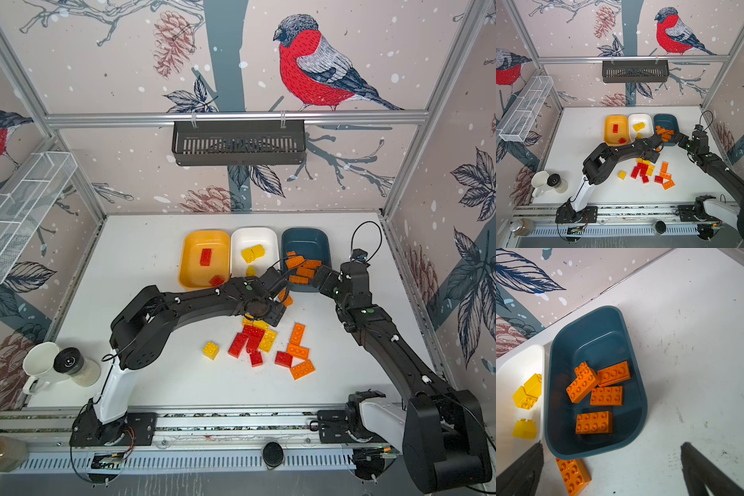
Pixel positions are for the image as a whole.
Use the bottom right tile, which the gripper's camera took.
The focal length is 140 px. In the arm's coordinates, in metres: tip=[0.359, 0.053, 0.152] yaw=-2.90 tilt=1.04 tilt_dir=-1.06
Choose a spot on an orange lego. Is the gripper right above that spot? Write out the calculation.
Orange lego: pixel (573, 473)
Spot straight below the gripper: (651, 453)
Error right in the picture ≈ -0.119 m
Error up in the picture ≈ -0.026 m
Picture right, in the arm's axes = (cos(yaw), sin(yaw)) = (cos(-2.90), sin(-2.90)) = (-0.971, -0.239)
Picture up, in the arm's axes = (-sin(yaw), cos(yaw)) = (0.239, -0.971)
Move = error right * picture right + error up * picture up = -0.119 * (-0.971, -0.239) + (-0.026) * (0.239, -0.971) = (0.109, 0.054) m
Goal = tip + move = (0.359, 0.053) + (0.109, 0.054) = (0.468, 0.107) m
Distance to move = sqrt(0.109^2 + 0.054^2) = 0.122 m
Lined up (within 0.02 m)? 0.122 >= 0.02, so no
